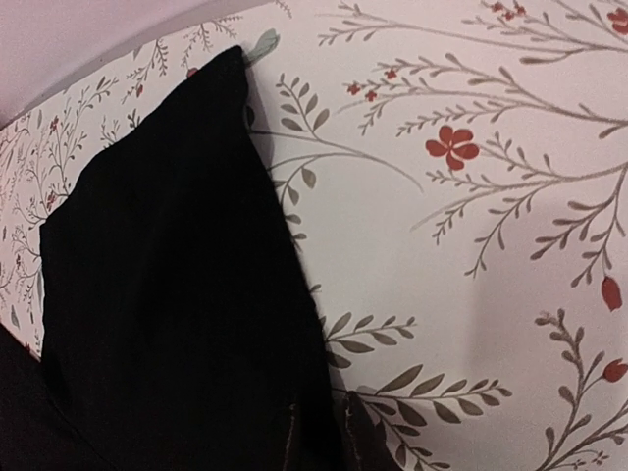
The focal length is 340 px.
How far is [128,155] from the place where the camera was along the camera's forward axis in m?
0.153

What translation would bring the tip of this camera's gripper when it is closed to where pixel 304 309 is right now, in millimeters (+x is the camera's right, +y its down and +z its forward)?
(-5, -28, 11)

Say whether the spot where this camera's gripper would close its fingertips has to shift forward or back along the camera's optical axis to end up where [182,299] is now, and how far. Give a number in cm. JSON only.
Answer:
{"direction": "forward", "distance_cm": 2.9}

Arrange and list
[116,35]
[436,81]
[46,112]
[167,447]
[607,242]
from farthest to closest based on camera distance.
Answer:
[46,112] > [116,35] > [167,447] > [436,81] > [607,242]

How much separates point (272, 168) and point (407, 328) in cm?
7.0

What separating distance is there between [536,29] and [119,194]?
0.197 meters

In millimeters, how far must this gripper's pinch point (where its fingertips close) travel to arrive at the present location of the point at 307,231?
55

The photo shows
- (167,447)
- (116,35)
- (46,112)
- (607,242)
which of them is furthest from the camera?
(46,112)

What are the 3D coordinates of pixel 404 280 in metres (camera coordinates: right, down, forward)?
(0.026, 0.013, 0.094)

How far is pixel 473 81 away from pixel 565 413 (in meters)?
0.106

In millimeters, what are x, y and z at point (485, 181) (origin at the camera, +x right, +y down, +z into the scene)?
(49, -15, 88)

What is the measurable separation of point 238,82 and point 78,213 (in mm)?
130

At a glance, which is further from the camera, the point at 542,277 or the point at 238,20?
the point at 238,20

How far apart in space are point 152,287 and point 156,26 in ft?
0.544

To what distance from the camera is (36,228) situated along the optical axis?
0.664 ft

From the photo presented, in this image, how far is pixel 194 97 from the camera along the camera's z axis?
0.449 feet

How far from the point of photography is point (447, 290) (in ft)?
0.292

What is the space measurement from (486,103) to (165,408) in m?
0.168

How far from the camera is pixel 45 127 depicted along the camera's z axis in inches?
8.82

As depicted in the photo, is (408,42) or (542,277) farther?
(408,42)

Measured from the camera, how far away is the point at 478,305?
0.279ft

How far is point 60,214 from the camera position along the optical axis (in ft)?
0.589

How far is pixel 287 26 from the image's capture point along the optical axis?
0.406 ft

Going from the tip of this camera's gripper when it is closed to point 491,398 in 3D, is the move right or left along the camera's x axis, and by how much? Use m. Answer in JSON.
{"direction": "right", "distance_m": 0.049}

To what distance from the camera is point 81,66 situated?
0.214 metres

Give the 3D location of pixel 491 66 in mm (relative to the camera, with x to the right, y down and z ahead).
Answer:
(57, -55, 90)
